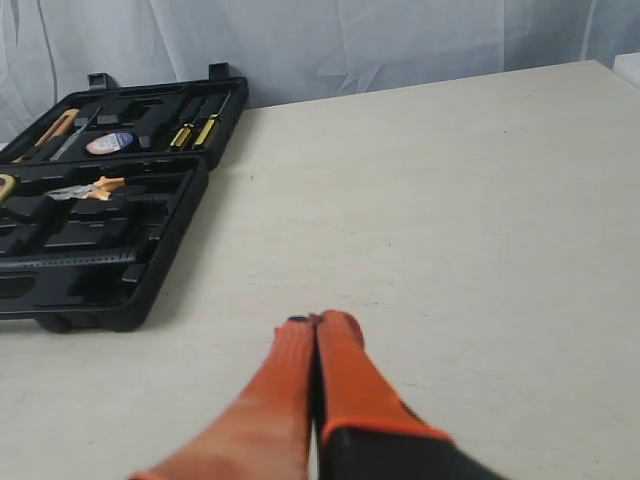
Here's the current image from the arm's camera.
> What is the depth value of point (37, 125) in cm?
64.2 cm
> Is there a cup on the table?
No, there is no cup on the table.
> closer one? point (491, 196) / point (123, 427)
Point (123, 427)
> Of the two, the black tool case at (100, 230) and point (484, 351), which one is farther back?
The black tool case at (100, 230)
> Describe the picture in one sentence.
An orange and black gripper points over a pale tabletop, with an open black tool case on the left and a light grey covering behind.
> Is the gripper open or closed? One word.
Closed
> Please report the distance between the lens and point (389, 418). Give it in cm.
7.5 cm
